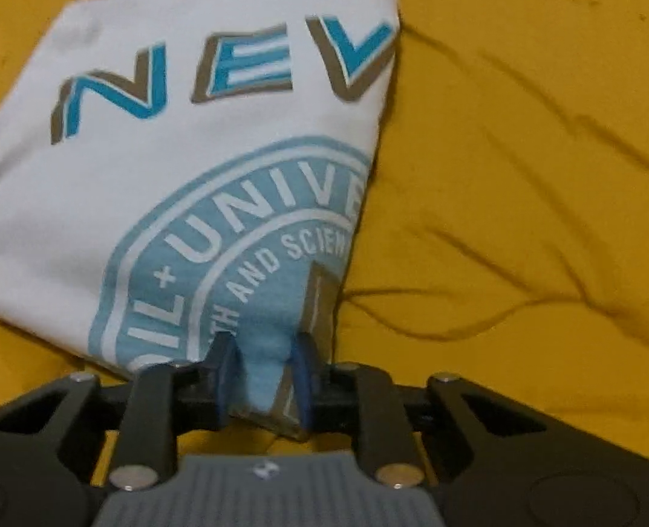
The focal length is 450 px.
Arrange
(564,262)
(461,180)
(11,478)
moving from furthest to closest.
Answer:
(461,180) → (564,262) → (11,478)

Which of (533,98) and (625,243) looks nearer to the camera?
(625,243)

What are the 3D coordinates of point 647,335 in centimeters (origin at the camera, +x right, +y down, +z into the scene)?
(11.9, 2.7, 13.2)

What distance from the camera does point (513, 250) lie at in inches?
6.16

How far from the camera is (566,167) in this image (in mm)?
179

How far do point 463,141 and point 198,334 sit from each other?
0.461 feet

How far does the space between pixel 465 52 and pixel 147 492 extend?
0.267 m

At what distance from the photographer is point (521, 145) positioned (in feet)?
0.619

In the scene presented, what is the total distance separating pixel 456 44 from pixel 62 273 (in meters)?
0.247

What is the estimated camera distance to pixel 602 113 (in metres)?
0.200

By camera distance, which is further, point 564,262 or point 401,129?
point 401,129

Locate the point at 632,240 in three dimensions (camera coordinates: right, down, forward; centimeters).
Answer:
(12.8, -0.8, 15.4)

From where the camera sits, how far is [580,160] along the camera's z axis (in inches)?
7.16

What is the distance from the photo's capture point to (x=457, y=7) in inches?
11.22

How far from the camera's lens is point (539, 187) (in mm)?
173

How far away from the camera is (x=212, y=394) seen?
0.299ft

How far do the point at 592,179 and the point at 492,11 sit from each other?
18.2cm

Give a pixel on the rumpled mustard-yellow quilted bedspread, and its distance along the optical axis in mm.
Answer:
[545,172], 178 mm
